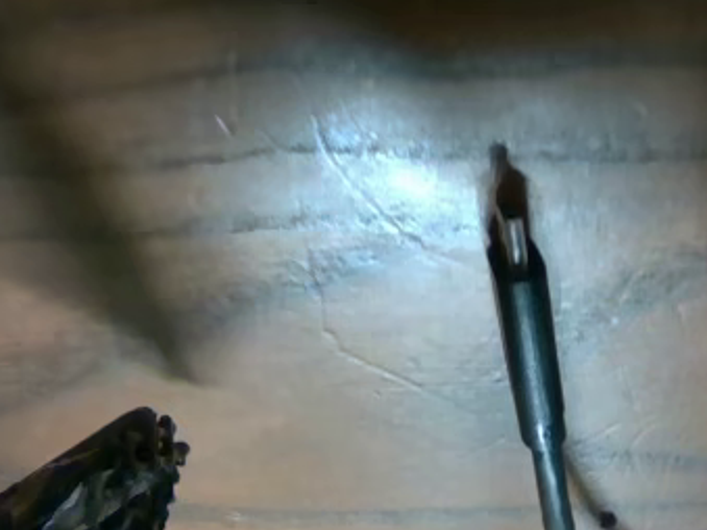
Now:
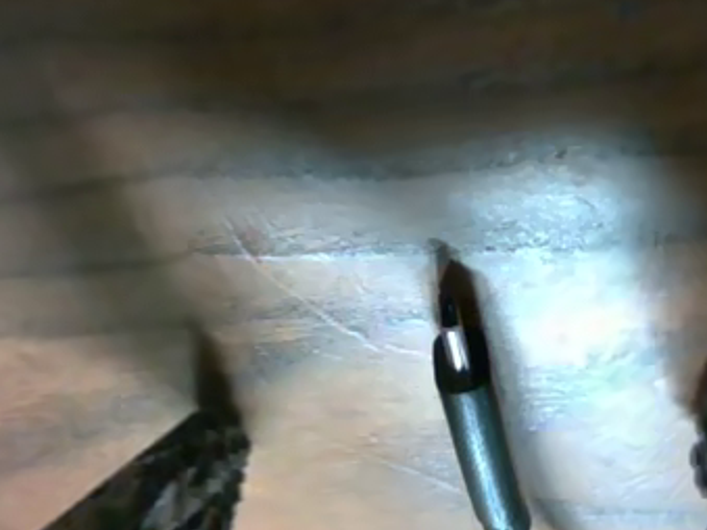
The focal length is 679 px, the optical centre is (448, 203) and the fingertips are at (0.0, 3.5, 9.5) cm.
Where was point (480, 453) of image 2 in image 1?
[530, 342]
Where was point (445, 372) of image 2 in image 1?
[502, 266]
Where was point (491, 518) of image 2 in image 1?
[533, 417]
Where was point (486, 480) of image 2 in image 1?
[533, 374]
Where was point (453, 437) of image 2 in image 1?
[506, 331]
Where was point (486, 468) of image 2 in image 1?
[534, 359]
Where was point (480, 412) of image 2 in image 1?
[531, 306]
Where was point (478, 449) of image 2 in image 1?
[528, 338]
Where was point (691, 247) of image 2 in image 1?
out of view
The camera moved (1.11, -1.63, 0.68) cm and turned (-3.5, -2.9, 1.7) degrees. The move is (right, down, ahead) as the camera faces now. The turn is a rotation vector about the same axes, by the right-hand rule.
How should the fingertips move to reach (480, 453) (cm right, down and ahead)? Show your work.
Match in image 1: (530, 342)
Lens distortion: small
Without the rotation = (530, 342) rotated by (3.5, 2.9, -1.7) degrees = (568, 297)
Shift in y = 297 − 453 = -156 px
Pixels from centre = 297 − 203 = 94 px
Depth = (focal length × move down − pixels from centre × move ahead) / shift = (679 × (-1.63) − 94 × 0.68) / (-156) = (-1106.77 − 63.92) / (-156) = -1170.69 / (-156) = 7.5 cm
Right of the camera = (x − centre x) × depth / focal length = (480 − 448) × 7.5 / 679 = 0.4 cm
Down from the camera = (y − centre y) × depth / focal length = (453 − 203) × 7.5 / 679 = 2.8 cm
From the fingertips = (right, down, depth) − fingertips = (0.4, 2.8, 7.5) − (0.0, 3.5, 9.5) = (0.4, -0.7, -2.0) cm
Would closing now pinch that exact spot? maybe
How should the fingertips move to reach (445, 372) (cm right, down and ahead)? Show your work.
Match in image 1: (502, 266)
Lens distortion: small
Without the rotation = (502, 266) rotated by (3.5, 2.9, -1.7) degrees = (538, 222)
Shift in y = 222 − 372 = -150 px
Pixels from centre = 222 − 203 = 19 px
Depth = (focal length × move down − pixels from centre × move ahead) / shift = (679 × (-1.63) − 19 × 0.68) / (-150) = (-1106.77 − 12.92) / (-150) = -1119.69 / (-150) = 7.5 cm
Right of the camera = (x − centre x) × depth / focal length = (445 − 448) × 7.5 / 679 = 0.0 cm
Down from the camera = (y − centre y) × depth / focal length = (372 − 203) × 7.5 / 679 = 1.9 cm
From the fingertips = (right, down, depth) − fingertips = (0.0, 1.9, 7.5) − (0.0, 3.5, 9.5) = (0.0, -1.6, -2.0) cm
Would closing now pinch that exact spot? no
